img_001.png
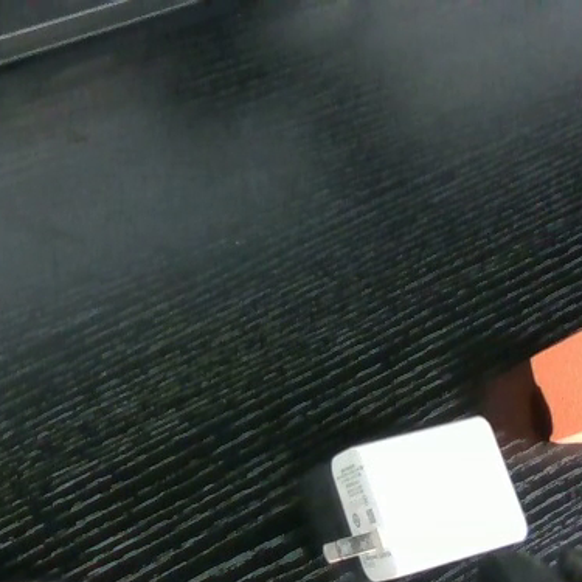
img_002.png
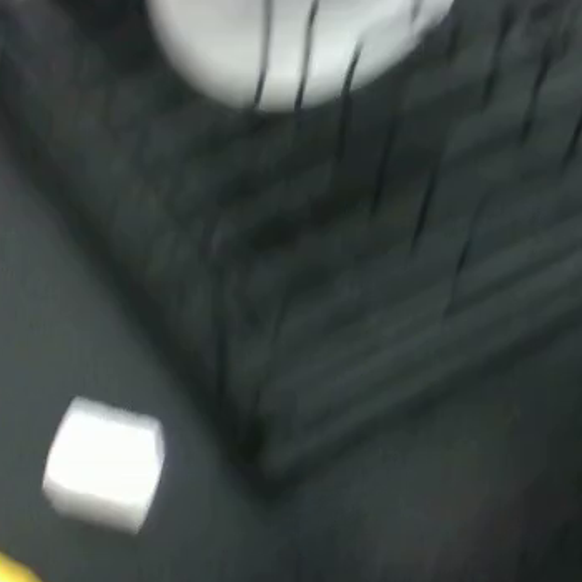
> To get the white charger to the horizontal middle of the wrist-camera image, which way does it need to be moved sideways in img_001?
left
